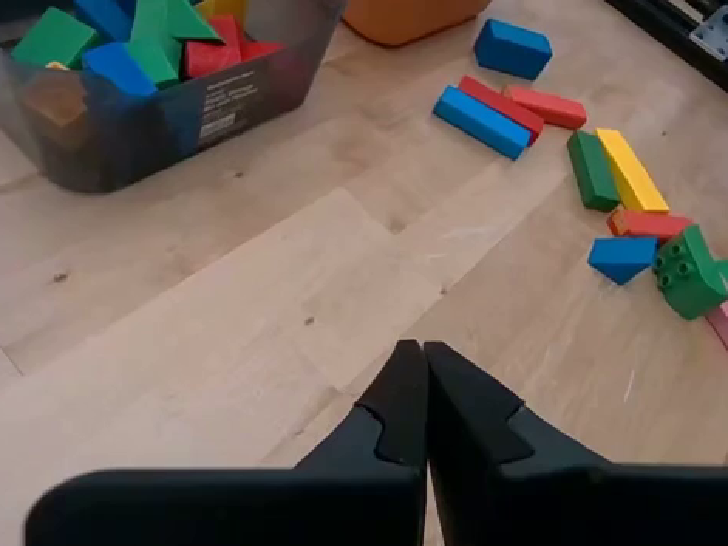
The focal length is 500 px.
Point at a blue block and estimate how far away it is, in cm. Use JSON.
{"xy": [461, 109], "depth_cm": 38.0}
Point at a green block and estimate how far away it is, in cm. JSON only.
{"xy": [691, 283], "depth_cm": 34.0}
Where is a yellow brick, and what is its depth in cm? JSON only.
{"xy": [639, 194], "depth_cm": 39.0}
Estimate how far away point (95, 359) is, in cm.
21.8
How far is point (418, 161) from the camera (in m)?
0.35
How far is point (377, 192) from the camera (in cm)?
32.5
